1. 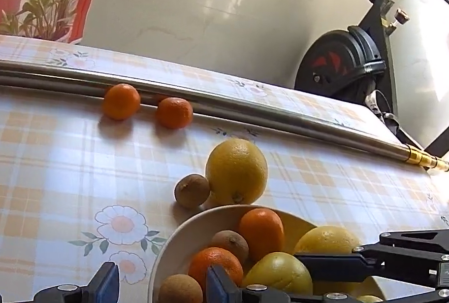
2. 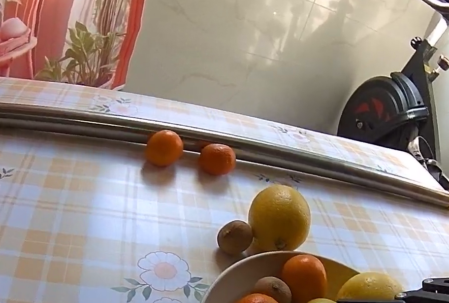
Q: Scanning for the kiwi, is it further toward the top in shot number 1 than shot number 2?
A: Yes.
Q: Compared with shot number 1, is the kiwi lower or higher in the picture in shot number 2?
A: Lower.
